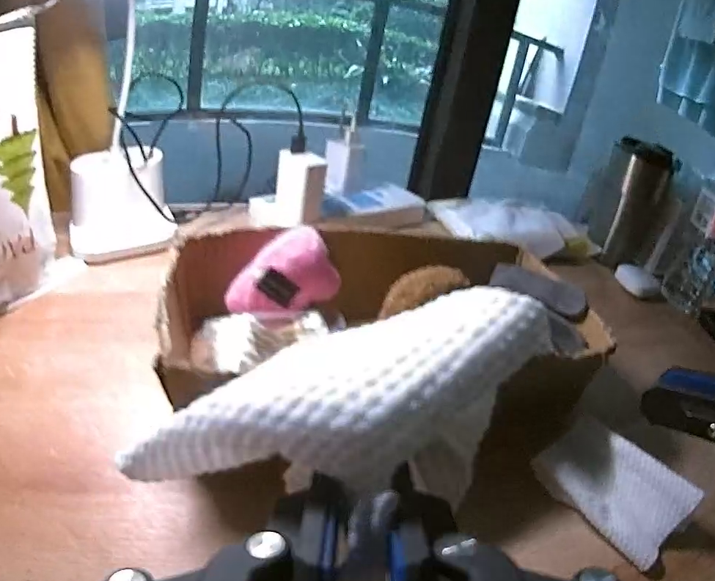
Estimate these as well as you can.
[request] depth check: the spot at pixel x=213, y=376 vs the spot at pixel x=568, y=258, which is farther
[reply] the spot at pixel x=568, y=258
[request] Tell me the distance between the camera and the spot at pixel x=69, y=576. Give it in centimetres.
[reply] ~13.9 cm
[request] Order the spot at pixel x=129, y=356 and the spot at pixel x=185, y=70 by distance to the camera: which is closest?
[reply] the spot at pixel x=129, y=356
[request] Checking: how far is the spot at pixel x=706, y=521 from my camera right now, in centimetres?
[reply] ~21.1 cm
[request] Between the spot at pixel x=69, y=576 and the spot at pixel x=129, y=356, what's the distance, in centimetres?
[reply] ~15.0 cm
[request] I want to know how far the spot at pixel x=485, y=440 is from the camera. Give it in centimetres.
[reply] ~25.5 cm
